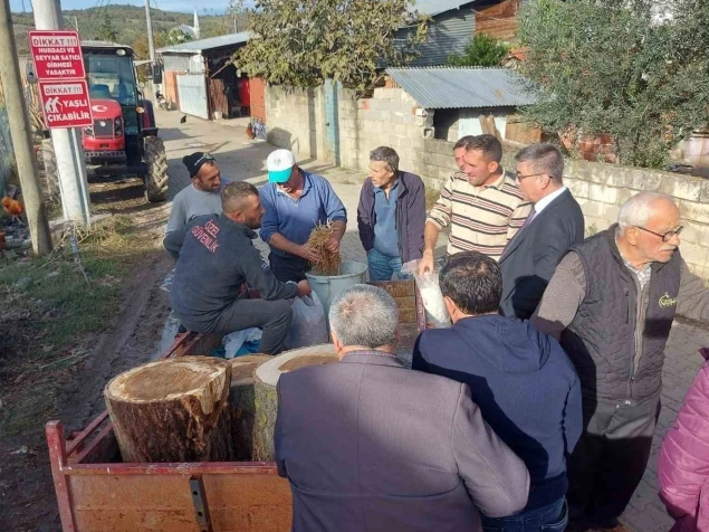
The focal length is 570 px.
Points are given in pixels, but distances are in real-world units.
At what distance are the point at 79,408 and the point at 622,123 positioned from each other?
702 centimetres

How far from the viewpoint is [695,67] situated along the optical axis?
22.9 feet

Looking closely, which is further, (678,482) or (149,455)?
(149,455)

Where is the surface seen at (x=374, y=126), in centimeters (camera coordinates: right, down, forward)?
(46, -321, 1308)

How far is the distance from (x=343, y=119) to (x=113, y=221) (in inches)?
276

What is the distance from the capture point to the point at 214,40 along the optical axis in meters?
29.3

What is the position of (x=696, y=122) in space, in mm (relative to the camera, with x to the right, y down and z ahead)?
(4150, -1748, 7039)

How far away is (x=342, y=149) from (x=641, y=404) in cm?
1276

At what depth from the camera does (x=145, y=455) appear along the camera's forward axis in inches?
101

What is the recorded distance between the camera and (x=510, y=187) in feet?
12.7

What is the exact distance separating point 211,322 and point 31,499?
153 centimetres

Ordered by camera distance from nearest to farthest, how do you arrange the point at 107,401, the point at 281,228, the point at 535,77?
the point at 107,401, the point at 281,228, the point at 535,77

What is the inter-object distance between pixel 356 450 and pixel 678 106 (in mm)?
7282

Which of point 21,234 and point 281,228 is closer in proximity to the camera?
point 281,228

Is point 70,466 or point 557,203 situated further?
point 557,203

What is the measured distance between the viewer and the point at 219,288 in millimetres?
3571

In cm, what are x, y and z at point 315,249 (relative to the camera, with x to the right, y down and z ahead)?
(-29, -12, 419)

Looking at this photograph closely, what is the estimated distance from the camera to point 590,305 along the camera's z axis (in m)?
2.56

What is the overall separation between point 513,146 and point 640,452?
7.76m

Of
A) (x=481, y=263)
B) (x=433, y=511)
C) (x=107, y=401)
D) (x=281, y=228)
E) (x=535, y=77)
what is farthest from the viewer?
(x=535, y=77)

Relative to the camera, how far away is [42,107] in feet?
25.8

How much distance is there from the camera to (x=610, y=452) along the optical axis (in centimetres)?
279

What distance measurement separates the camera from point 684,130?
23.6 ft
